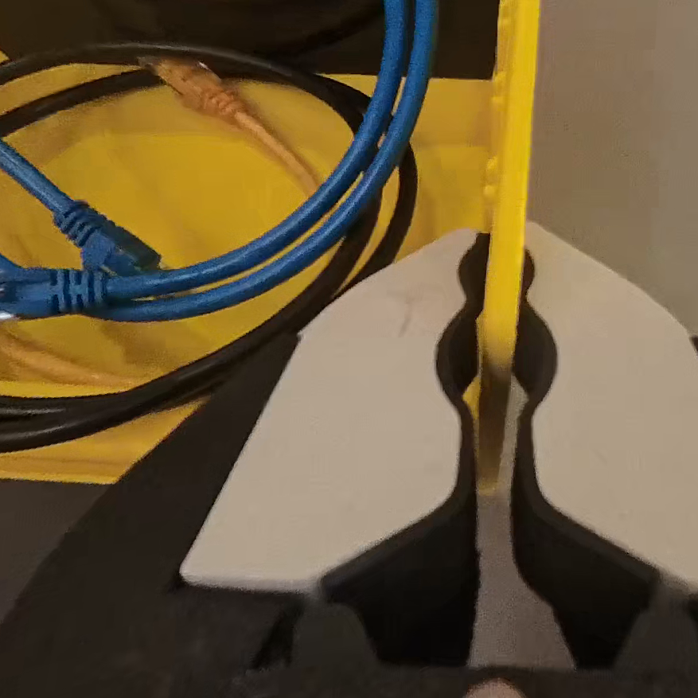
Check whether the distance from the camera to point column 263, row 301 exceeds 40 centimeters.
No
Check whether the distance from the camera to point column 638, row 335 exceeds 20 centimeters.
No
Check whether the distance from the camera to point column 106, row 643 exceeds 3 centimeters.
Yes
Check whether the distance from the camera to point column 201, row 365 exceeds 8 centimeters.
Yes
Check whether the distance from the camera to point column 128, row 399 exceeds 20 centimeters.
No
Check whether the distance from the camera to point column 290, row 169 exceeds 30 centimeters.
No
